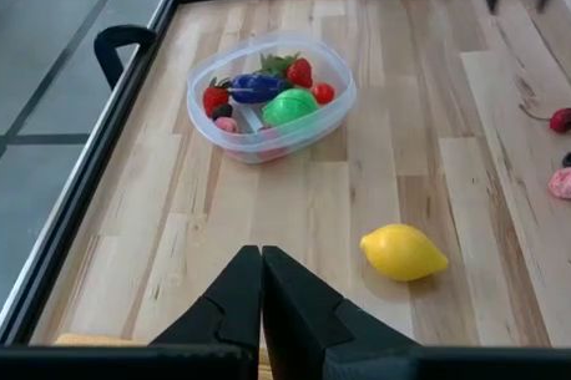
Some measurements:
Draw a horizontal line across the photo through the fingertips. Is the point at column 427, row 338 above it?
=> No.
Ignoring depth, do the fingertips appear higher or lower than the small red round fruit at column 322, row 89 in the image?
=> Lower.
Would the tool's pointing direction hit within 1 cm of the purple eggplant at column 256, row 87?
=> No.
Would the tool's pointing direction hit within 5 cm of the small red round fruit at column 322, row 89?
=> No.
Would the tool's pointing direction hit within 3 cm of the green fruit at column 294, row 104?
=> No.
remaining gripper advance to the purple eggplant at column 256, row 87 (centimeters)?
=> ~38.6 cm.
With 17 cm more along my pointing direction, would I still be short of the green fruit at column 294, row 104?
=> Yes.
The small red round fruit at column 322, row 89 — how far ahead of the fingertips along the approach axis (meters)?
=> ~0.364 m.
